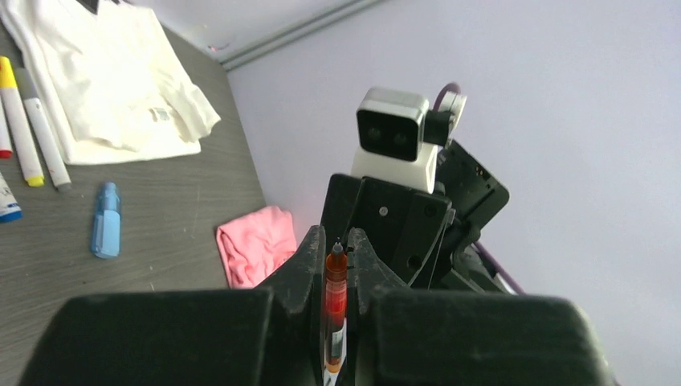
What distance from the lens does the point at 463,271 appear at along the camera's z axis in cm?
29.8

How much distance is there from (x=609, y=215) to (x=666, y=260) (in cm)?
12.4

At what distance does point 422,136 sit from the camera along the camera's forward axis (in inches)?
8.52

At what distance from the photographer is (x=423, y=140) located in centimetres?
21.9

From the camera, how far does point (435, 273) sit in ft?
0.981

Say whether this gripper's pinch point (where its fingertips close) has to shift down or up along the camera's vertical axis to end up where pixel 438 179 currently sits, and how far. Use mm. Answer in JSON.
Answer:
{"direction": "up", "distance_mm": 31}

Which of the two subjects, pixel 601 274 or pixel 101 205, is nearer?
pixel 101 205

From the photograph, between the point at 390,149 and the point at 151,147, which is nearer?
the point at 390,149

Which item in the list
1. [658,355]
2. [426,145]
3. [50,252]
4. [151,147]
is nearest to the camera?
[426,145]

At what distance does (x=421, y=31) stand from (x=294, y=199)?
1.503 feet

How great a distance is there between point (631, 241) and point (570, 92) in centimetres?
30.8

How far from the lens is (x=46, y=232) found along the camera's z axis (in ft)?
1.006

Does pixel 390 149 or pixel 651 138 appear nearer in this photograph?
pixel 390 149

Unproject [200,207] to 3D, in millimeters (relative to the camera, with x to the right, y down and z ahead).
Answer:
(-217, 18, 536)

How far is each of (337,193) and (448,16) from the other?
66.8cm

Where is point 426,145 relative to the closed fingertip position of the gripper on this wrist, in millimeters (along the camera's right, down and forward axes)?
(58, -50, 74)

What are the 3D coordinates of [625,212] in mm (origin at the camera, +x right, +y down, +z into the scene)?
(543, 33, 651)

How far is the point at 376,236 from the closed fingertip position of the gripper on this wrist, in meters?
0.073

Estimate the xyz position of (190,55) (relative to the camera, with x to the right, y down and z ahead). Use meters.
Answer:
(-0.288, -0.268, 0.664)

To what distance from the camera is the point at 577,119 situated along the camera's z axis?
671mm

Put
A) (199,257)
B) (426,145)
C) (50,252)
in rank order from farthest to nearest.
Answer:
(199,257), (50,252), (426,145)

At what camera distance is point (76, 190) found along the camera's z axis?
0.348m

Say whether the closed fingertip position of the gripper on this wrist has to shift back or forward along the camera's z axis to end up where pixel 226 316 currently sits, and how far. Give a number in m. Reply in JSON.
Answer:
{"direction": "back", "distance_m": 0.116}

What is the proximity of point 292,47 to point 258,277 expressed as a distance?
52.1 centimetres

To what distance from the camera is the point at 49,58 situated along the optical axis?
349mm

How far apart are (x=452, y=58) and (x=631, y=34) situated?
1.061ft

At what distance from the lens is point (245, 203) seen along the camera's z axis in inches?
26.77
